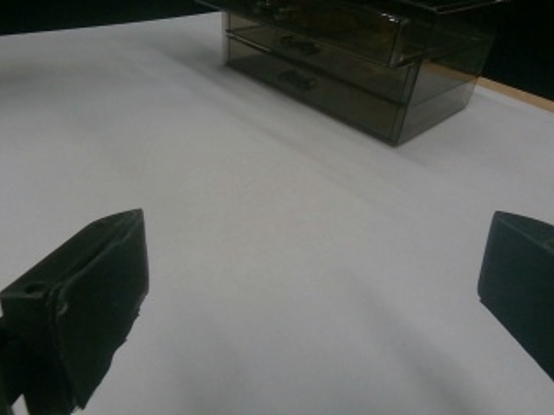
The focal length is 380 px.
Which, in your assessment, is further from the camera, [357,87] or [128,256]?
[357,87]

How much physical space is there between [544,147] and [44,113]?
0.431 metres

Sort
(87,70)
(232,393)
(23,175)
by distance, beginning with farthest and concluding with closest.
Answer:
(87,70), (23,175), (232,393)

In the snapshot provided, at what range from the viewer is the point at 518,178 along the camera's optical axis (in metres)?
0.284

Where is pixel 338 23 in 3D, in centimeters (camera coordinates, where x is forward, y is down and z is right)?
(30.1, -14.8, 4.9)

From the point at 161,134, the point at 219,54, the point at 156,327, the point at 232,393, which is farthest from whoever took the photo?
the point at 219,54

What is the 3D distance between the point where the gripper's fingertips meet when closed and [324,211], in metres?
0.131

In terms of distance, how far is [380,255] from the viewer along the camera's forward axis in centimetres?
21.5

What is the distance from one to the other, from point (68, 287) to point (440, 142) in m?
0.320

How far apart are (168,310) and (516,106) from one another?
39.4 cm

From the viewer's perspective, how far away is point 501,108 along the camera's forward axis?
1.243 feet

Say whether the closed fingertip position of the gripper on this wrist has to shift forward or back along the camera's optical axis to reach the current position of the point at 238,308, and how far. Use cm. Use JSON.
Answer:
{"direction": "forward", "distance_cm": 7.0}

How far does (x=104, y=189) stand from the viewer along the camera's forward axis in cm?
24.5

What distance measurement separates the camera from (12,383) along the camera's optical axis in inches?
2.34

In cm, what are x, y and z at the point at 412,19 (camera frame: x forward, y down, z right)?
(25.7, -12.9, 9.3)

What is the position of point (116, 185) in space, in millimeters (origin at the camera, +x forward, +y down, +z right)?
(249, -14, -107)

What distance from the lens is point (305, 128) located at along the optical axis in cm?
32.4

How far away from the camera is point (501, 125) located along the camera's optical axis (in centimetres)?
35.0

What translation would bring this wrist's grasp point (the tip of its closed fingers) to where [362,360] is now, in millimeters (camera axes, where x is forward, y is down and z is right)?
(53, 59, 30)

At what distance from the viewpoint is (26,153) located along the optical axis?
273 millimetres

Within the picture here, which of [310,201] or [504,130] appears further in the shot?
[504,130]

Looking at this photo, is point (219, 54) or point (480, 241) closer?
point (480, 241)

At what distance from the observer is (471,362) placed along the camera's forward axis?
16.8cm

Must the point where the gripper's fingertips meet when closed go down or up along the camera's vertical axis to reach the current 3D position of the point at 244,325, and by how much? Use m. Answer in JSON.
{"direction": "down", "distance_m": 0.047}

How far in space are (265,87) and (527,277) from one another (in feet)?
1.117

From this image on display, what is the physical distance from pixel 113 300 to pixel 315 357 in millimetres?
115

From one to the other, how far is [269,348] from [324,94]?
0.797 feet
